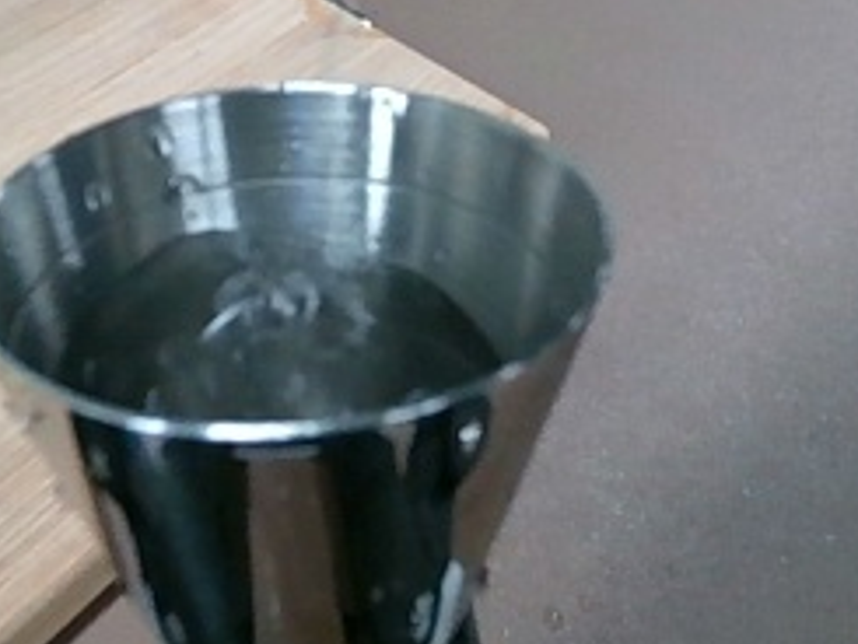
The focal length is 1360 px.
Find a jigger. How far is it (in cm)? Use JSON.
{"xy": [278, 316], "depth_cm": 11.9}
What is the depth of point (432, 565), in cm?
9.7
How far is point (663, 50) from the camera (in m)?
0.428
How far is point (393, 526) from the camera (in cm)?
9.1
